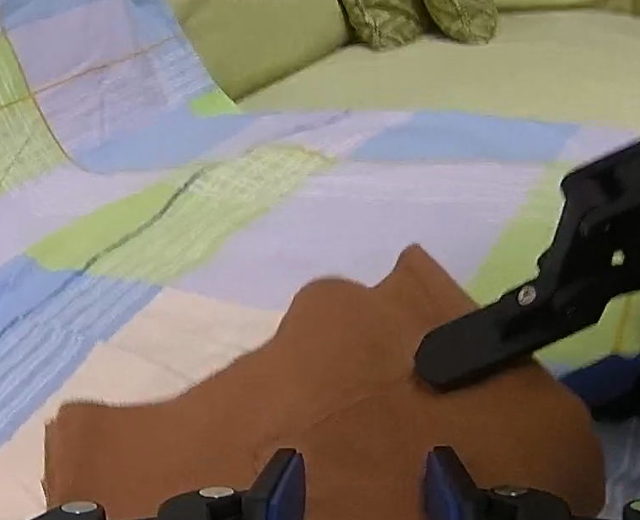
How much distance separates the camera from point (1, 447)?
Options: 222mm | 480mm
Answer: 222mm
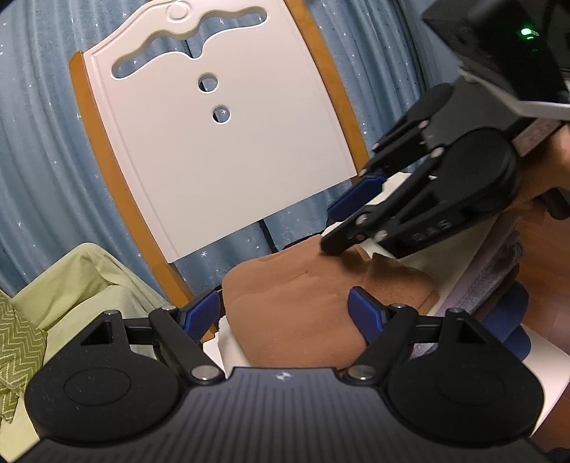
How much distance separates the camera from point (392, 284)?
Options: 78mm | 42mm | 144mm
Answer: 144mm
